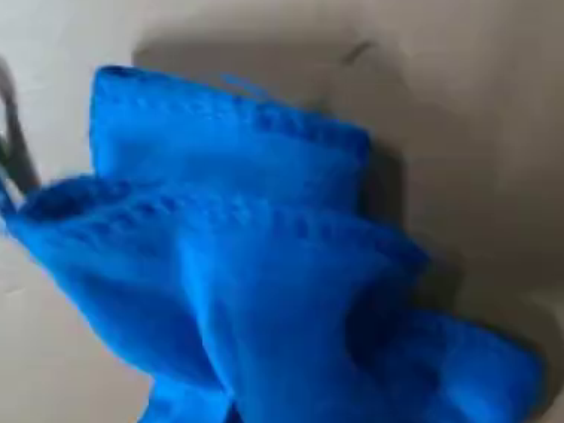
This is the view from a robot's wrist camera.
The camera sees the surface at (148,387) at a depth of 19.1 centimetres.
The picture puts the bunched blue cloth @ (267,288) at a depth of 10.9 centimetres.
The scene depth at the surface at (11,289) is 17.1 centimetres.
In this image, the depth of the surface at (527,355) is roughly 14.9 centimetres.
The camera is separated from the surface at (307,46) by 11.9 centimetres.
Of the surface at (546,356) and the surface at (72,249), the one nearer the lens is the surface at (72,249).
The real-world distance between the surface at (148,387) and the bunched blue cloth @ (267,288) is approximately 10.1 centimetres.
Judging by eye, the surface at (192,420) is 13.7 centimetres from the camera.
